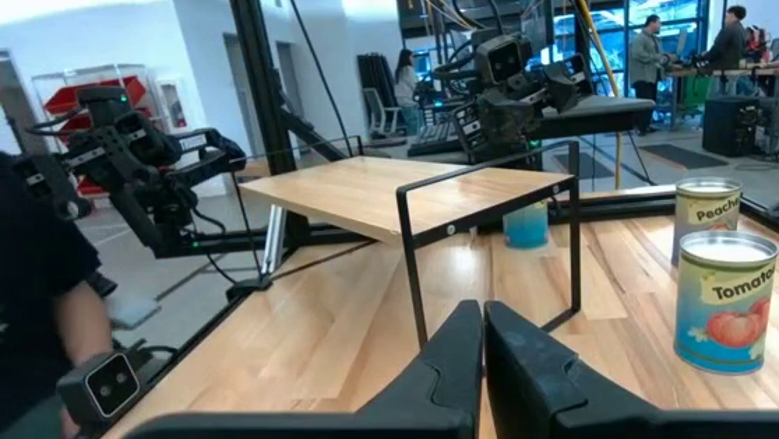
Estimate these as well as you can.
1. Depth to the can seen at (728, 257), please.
Roughly 34.2 cm.
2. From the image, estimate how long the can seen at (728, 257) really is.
Roughly 11.5 cm.
